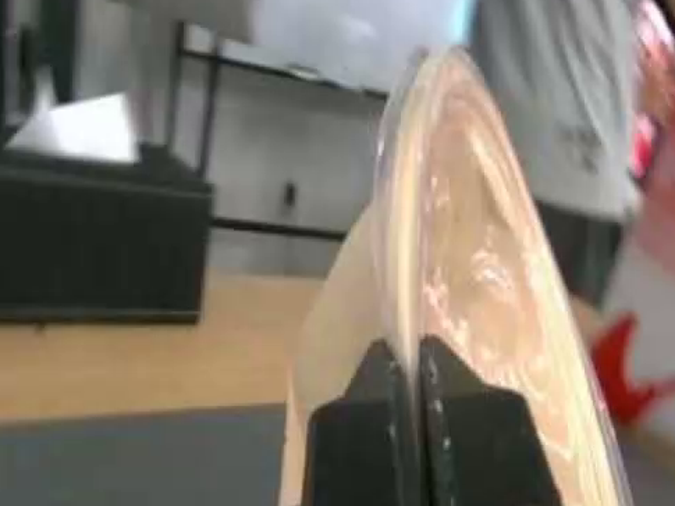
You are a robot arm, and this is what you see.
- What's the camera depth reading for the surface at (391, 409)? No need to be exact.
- About 12 cm.
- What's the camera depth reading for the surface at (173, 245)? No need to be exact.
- About 57 cm.
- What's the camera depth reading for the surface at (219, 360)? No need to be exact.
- About 56 cm.
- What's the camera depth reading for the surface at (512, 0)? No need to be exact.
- About 116 cm.
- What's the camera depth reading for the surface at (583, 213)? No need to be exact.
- About 112 cm.
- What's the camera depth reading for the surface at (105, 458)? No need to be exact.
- About 40 cm.
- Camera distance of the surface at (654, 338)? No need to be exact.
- That's 60 cm.
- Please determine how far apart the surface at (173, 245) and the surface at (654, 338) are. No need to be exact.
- Close to 43 cm.
